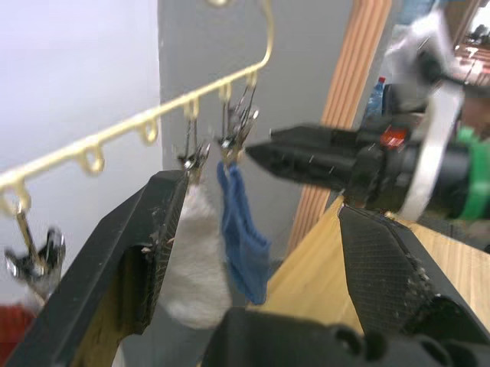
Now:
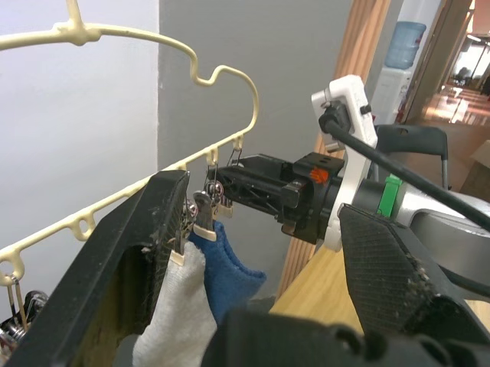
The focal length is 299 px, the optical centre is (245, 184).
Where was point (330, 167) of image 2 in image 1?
moved
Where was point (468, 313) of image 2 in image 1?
on the gripper
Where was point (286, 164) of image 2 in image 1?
moved
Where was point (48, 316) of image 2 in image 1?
on the gripper
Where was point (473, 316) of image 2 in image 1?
on the gripper
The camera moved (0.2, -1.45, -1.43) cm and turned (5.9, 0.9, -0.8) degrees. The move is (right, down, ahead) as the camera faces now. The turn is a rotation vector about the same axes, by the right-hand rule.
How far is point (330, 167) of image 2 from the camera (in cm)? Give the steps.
Match in image 1: it moved, so can't triangulate
Estimated depth: about 20.5 cm
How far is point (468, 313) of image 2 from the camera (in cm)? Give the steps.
Match in image 1: it moves with the camera, so can't triangulate
Estimated depth: about 6.1 cm
